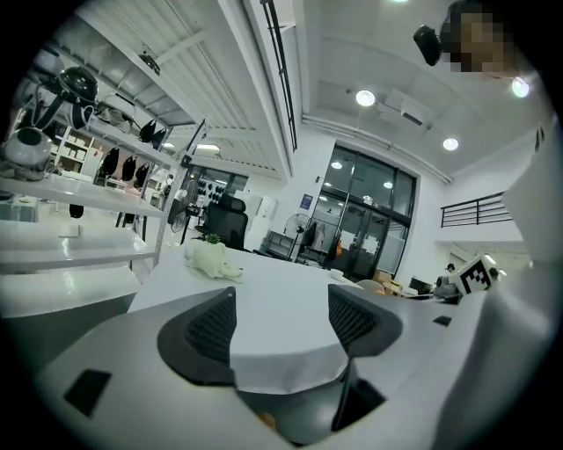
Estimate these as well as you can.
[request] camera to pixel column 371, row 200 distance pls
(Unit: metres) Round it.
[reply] Its depth is about 3.87 metres.
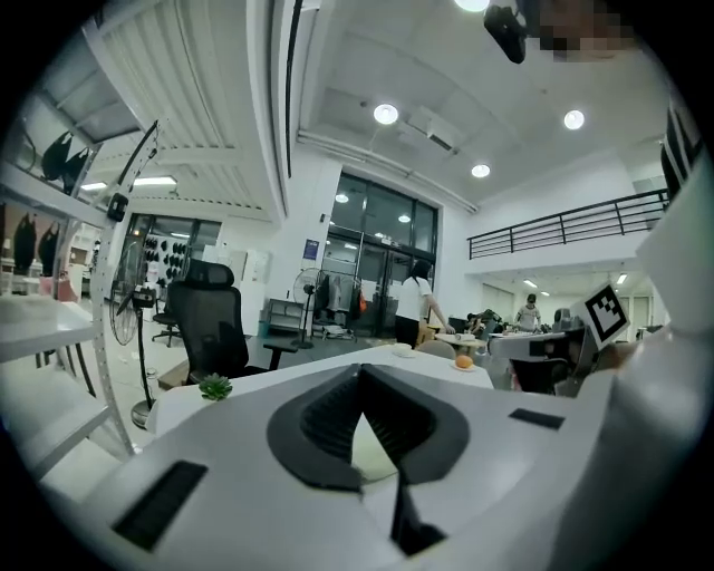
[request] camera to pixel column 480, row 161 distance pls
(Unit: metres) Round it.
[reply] Its depth is about 3.19 metres.
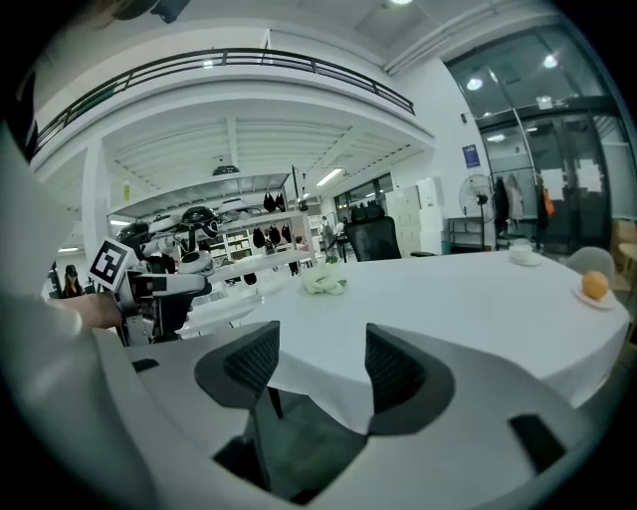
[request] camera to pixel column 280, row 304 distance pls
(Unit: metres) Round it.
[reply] Its depth is about 0.52 metres.
